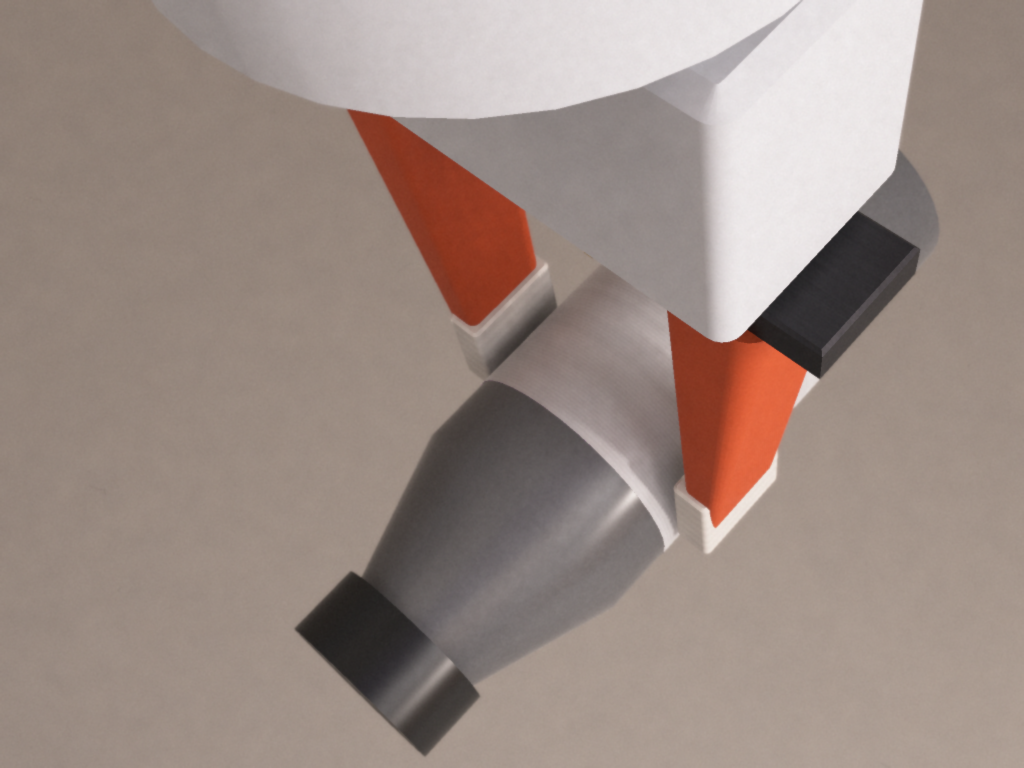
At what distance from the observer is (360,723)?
2.011ft

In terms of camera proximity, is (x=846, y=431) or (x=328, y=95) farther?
(x=846, y=431)

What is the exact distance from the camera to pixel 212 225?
0.911 m

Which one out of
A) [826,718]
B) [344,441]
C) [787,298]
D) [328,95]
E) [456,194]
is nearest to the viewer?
[328,95]

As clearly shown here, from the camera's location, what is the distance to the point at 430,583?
215 mm

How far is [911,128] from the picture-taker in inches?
39.43

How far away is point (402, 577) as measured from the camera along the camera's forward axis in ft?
0.713

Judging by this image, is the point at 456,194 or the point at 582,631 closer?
the point at 456,194

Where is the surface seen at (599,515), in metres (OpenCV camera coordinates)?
(0.014, 0.021, 0.216)

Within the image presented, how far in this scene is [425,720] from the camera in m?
0.214

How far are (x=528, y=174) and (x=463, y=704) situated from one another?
105 mm

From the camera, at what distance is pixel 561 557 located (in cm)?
21.5

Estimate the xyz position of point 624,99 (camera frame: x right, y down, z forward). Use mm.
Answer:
(10, -24, 117)

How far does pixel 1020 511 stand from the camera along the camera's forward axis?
2.329 feet

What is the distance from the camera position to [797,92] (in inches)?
4.57

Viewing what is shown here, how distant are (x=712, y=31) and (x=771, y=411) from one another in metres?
0.089

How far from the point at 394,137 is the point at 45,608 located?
54.2cm

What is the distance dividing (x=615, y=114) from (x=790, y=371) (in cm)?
6.5

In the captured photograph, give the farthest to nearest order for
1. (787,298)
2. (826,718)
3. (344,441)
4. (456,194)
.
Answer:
(344,441) > (826,718) > (456,194) > (787,298)

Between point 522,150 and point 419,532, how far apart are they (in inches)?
3.65

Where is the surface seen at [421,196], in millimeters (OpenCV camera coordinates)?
(-13, -27, 197)

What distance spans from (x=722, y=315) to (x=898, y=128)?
0.090 feet

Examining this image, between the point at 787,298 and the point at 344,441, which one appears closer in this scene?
the point at 787,298
